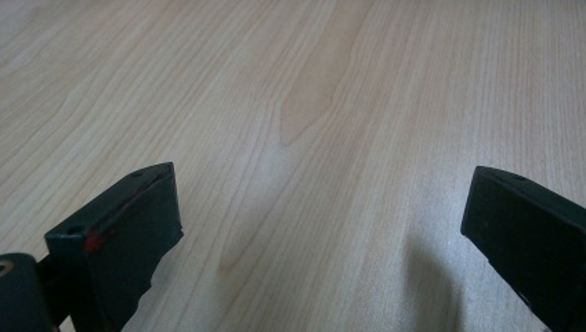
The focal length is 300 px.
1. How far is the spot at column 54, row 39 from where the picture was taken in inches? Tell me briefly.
7.9 inches or so.
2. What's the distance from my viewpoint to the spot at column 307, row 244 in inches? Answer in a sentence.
That's 4.5 inches.
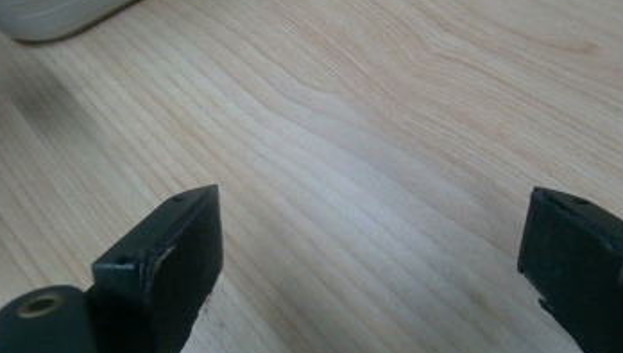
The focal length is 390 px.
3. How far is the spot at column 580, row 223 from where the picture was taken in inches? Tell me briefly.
2.8 inches or so.
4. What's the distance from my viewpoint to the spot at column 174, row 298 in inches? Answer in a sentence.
That's 2.8 inches.
